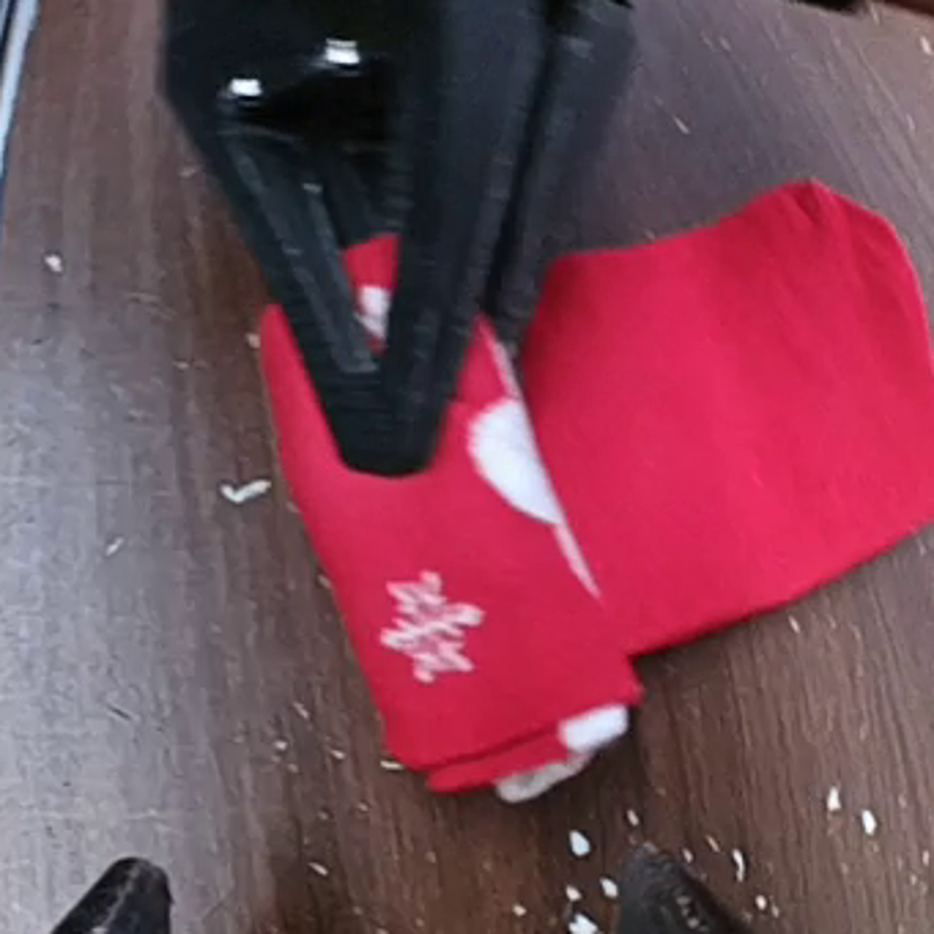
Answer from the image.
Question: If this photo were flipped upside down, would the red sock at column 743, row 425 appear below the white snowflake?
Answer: yes

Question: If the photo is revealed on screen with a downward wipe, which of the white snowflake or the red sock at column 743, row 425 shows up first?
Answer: the red sock

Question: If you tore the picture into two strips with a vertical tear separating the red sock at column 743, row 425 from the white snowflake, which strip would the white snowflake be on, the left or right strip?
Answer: left

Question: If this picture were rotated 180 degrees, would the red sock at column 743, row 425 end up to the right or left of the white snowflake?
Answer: left

